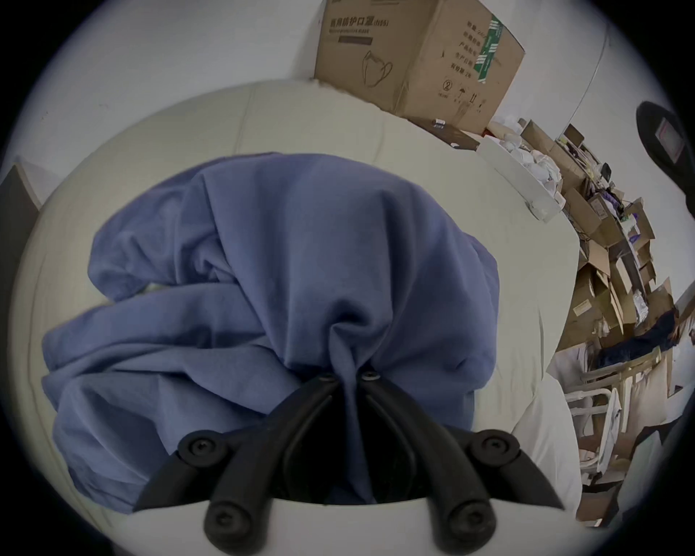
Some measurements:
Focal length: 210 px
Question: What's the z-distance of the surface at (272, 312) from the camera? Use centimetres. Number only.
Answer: 10.7

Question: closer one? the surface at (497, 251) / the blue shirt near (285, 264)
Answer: blue shirt near (285, 264)

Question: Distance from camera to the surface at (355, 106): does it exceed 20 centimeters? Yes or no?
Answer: yes

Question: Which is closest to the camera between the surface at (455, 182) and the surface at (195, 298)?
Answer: surface at (195, 298)

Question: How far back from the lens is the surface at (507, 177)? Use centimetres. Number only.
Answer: 39.2

